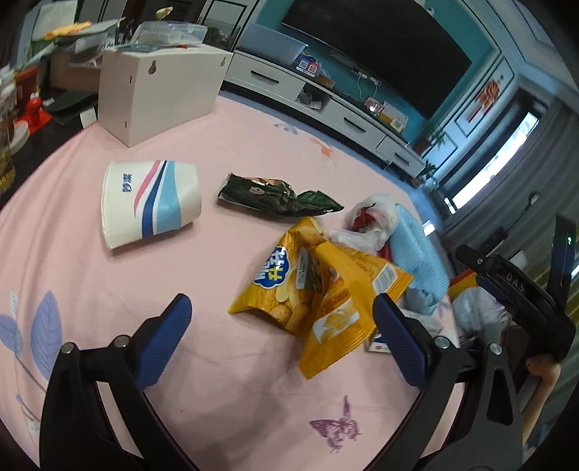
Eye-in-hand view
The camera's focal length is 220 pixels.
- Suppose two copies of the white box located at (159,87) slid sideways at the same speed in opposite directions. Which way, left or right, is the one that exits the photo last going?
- right
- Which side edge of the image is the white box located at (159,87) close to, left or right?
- left
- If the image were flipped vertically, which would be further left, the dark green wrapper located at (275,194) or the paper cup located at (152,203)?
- the paper cup
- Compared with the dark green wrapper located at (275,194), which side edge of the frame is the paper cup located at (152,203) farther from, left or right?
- right
